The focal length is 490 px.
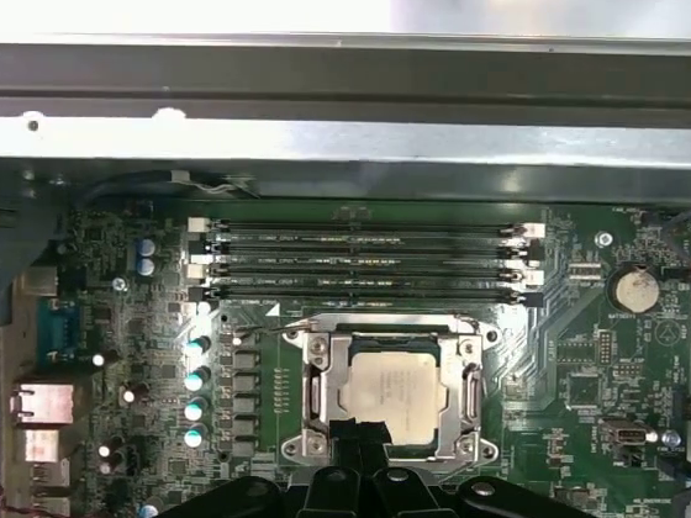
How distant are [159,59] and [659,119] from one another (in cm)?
8.6

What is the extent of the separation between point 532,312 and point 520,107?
17.4cm

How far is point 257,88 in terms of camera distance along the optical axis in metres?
0.08

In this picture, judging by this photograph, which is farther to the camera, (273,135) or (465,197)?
(465,197)

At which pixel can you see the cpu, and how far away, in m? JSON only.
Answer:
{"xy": [391, 390], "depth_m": 0.229}

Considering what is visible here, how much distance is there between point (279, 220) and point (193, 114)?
15.2cm

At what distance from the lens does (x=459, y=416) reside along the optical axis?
232 mm

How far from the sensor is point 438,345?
23.1cm

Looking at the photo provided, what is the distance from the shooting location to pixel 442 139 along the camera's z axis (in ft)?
0.28

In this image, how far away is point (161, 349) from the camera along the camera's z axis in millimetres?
234

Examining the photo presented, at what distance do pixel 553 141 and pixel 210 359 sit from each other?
0.634 feet

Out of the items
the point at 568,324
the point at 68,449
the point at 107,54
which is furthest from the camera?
the point at 568,324

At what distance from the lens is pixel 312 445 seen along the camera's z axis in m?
0.23

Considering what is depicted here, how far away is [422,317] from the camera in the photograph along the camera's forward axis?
0.23 metres

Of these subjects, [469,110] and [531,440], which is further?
[531,440]

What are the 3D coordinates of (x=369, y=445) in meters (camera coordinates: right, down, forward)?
(0.007, 0.054, 0.141)

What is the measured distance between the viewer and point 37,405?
0.20 metres

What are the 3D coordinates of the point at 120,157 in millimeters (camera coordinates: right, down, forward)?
(-39, -18, 82)
